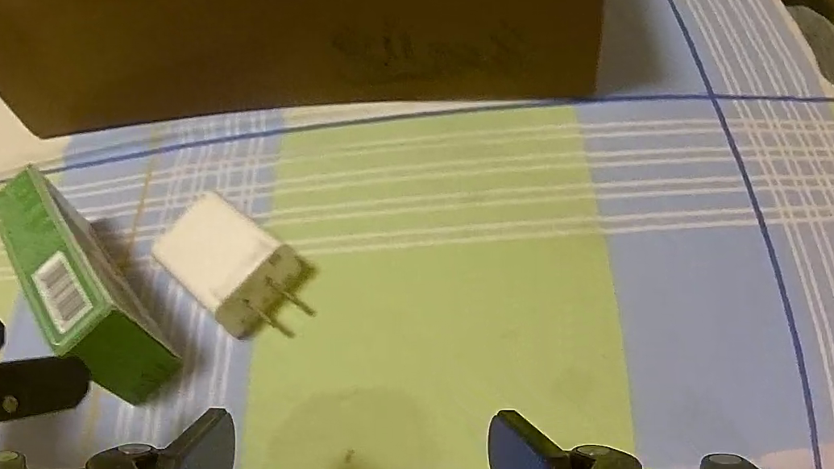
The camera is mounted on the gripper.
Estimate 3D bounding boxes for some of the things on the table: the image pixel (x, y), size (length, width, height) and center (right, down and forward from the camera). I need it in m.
- white power adapter: [241, 273]; [0.062, 0.040, 0.024]; [-0.076, 0.015, 0.245] m

